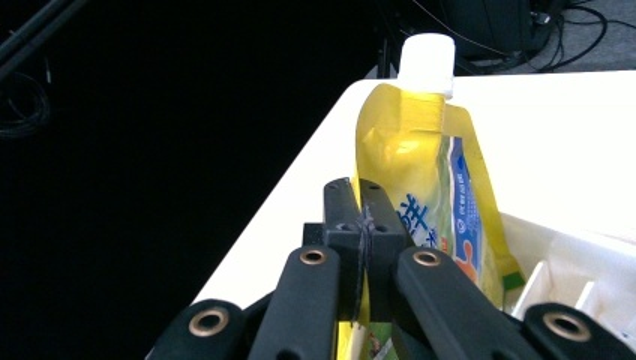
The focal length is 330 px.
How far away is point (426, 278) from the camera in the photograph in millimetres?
64

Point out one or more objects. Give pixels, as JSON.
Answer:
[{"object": "pouch", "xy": [419, 173]}]

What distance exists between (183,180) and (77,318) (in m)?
0.450

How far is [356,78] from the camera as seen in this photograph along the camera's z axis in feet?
4.389

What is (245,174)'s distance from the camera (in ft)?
3.517

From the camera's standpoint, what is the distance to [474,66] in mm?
1337

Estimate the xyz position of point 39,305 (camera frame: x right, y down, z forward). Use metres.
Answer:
(-0.687, 0.310, 0.800)

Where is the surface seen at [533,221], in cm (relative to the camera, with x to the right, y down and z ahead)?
(11.1, 2.1, 16.6)

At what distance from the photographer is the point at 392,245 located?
77 millimetres

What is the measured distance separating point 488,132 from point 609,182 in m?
0.109

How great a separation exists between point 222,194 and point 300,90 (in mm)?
451

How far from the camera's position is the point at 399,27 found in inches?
52.20

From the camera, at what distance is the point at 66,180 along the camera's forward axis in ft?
2.531

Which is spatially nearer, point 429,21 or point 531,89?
point 531,89

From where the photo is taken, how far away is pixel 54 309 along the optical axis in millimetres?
821

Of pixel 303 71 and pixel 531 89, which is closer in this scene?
pixel 531 89

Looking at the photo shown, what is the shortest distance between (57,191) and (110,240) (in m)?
0.177
